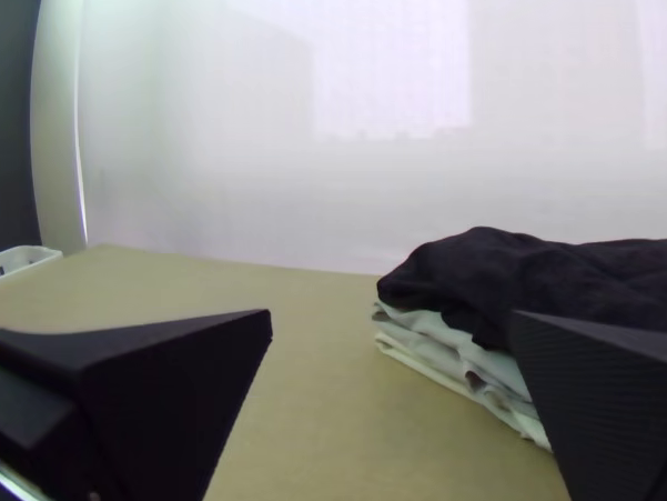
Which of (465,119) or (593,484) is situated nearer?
(593,484)

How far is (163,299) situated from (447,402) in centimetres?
43.3

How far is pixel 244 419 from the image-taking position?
0.286 metres

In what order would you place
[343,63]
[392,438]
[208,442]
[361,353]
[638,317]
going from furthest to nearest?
[343,63], [361,353], [392,438], [638,317], [208,442]

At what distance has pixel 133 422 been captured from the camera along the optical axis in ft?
0.186

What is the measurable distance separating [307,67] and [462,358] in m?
0.623

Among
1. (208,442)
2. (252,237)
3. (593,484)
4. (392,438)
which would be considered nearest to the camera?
(593,484)

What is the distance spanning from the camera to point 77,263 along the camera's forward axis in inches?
28.63

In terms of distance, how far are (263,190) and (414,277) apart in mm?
523

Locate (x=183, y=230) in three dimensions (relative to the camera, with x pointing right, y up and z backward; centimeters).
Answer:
(-38.4, 4.5, -92.2)

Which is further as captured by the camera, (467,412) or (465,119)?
(465,119)

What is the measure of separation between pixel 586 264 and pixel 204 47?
874mm

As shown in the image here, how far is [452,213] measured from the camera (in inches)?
25.46

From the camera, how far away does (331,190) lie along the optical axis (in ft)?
2.390

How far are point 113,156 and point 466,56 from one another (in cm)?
99.2

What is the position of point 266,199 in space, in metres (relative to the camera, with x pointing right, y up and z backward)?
(-0.142, 0.105, -0.793)

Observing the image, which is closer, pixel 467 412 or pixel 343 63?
pixel 467 412

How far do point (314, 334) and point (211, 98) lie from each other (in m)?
0.625

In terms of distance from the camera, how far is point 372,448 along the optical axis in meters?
0.249

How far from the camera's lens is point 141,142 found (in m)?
0.920

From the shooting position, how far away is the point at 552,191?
1.850 ft

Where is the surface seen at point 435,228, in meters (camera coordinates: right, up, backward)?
(0.182, 0.039, -0.665)

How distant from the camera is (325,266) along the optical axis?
2.547 feet
